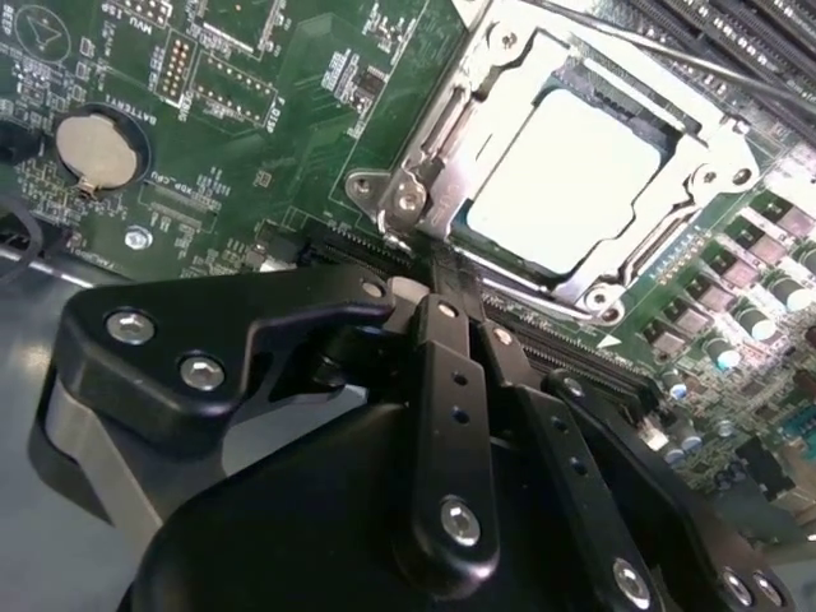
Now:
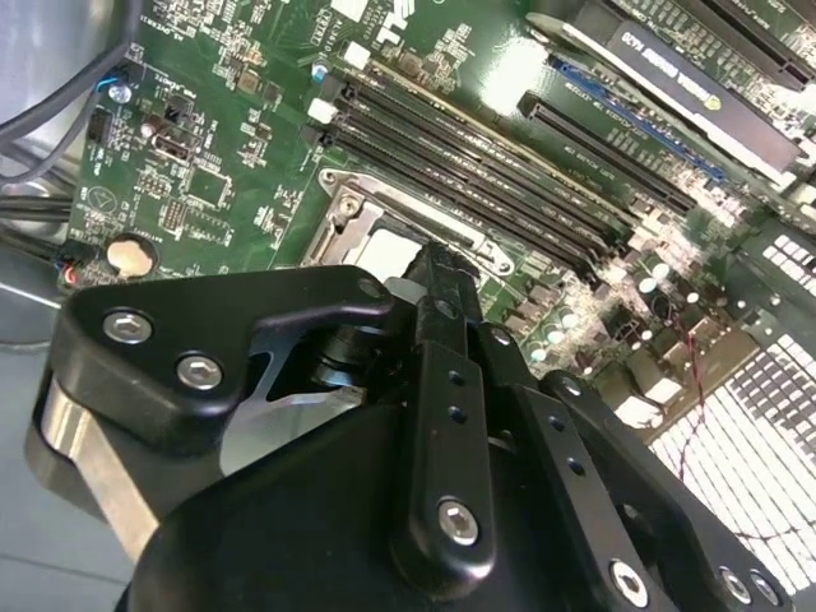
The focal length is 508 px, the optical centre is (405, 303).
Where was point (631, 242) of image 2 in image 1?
out of view
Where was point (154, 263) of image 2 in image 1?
[142, 165]
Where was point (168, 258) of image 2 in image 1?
[167, 156]
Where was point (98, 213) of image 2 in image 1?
[38, 64]
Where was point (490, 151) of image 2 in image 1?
out of view
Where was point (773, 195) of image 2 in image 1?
out of view
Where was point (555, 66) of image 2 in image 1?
out of view
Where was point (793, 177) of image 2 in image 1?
out of view
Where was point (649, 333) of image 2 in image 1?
out of view
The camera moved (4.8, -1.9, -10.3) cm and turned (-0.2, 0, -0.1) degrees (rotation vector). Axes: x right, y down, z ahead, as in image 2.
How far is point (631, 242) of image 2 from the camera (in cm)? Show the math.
In image 1: out of view, so can't triangulate
Depth ≈ 23.4 cm
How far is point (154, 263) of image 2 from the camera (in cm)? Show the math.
In image 1: (142, 165)
Lens distortion: small
With the camera's turn undone = (142, 165) rotated by (0.2, 0, 0.1) degrees = (142, 163)
Disparity in y = 163 - 263 = -100 px
Pixels from centre = 163 - 303 = -140 px
Depth = (focal length * move down - pixels from centre * move ahead) / disparity = (508 * (-1.9) - (-140) * (-10.3)) / (-100) = (-965.2 - 1442) / (-100) = -2407.2 / (-100) = 24.1 cm
